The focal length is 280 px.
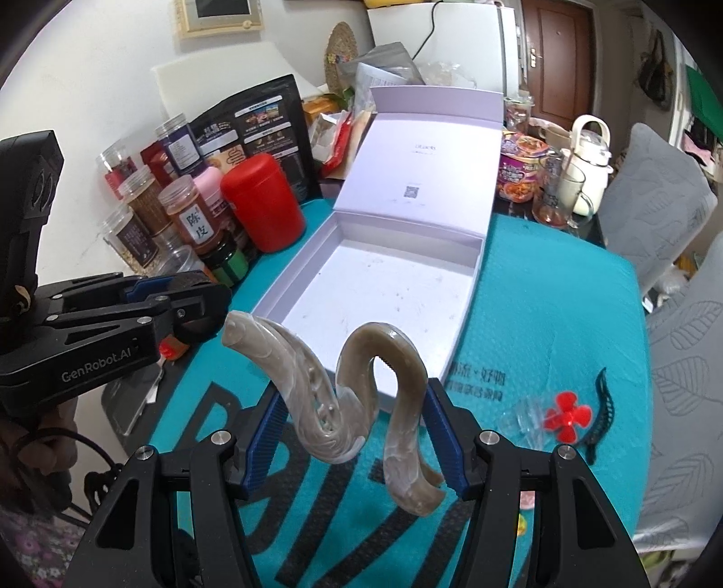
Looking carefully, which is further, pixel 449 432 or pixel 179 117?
pixel 179 117

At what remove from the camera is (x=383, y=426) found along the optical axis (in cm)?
26.3

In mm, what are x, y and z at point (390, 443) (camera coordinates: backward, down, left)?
(-98, 52, -14)

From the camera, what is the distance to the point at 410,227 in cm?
35.5

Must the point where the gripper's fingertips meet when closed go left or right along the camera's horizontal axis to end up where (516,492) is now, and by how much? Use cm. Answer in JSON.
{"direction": "right", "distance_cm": 3.7}

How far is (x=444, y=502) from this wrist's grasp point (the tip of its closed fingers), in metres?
0.183

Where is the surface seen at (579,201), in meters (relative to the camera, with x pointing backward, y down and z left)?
(-0.362, -0.199, -0.416)

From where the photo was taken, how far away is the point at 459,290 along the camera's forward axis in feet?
1.107

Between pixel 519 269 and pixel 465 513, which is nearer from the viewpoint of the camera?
pixel 465 513

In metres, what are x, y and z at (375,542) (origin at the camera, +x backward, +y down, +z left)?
(-0.193, 0.219, -0.019)

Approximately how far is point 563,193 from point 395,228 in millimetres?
283

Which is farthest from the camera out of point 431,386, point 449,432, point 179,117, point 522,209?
point 522,209

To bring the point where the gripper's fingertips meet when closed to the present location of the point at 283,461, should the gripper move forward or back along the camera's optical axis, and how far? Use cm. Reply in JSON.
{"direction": "forward", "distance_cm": 12.9}

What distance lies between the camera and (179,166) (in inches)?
13.81

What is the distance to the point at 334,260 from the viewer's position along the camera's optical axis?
0.413 metres

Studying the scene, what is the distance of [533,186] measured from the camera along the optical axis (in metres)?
0.403

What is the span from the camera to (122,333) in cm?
7.6

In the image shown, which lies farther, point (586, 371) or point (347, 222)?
point (347, 222)

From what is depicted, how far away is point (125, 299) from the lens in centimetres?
12.6

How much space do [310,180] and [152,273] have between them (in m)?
0.327

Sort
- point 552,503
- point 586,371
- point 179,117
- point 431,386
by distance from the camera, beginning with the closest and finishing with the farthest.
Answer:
point 552,503
point 431,386
point 586,371
point 179,117

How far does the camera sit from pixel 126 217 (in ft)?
0.925

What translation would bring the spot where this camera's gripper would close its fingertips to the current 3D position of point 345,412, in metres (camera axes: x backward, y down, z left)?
(0.029, 0.003, 0.005)

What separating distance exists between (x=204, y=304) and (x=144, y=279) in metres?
0.048

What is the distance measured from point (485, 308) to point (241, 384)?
12.56 inches

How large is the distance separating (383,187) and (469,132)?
0.170 m

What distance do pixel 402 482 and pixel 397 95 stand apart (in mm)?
507
